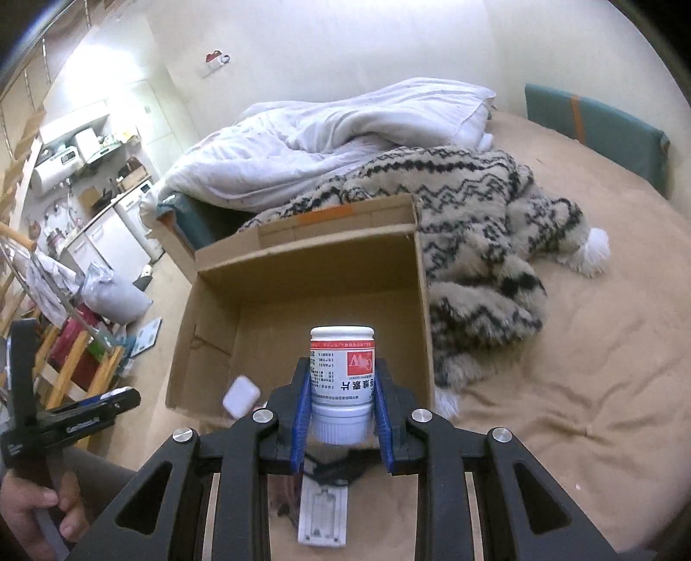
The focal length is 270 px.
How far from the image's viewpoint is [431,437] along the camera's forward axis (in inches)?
2.63

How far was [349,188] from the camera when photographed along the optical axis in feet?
1.512

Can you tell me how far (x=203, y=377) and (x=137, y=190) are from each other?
3.121 metres

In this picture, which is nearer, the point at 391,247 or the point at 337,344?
the point at 337,344

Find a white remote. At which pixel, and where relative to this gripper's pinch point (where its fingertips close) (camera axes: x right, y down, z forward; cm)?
(324, 514), offset (-1.9, 16.5, 6.1)

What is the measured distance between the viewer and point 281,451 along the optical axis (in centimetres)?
6.6

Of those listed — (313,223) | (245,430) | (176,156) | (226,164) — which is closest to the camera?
(245,430)

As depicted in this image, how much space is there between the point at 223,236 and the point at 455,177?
62.2 centimetres

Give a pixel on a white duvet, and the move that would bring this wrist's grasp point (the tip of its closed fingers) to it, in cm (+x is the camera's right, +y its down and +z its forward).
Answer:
[337, 138], offset (-1.9, -49.2, 52.5)

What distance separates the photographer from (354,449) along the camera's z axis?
9.33 inches

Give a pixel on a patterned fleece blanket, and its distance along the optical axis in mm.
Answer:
(475, 267), 283 mm

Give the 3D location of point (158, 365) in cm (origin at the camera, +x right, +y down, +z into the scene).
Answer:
(-102.4, 36.5, 117.8)

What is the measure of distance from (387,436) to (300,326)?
0.948 feet

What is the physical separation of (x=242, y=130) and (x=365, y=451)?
102.7 cm

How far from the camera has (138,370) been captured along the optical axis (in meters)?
1.201

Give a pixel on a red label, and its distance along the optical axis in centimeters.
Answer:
(360, 363), 10.0 centimeters

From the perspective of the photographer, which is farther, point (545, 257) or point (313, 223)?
point (313, 223)

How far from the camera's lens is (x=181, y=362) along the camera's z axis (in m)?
0.275

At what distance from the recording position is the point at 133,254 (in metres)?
2.117

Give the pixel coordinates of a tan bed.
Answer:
(583,367)

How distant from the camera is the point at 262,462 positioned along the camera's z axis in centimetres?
6.3

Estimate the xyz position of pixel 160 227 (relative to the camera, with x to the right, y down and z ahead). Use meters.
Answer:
(-0.700, -0.276, 0.817)
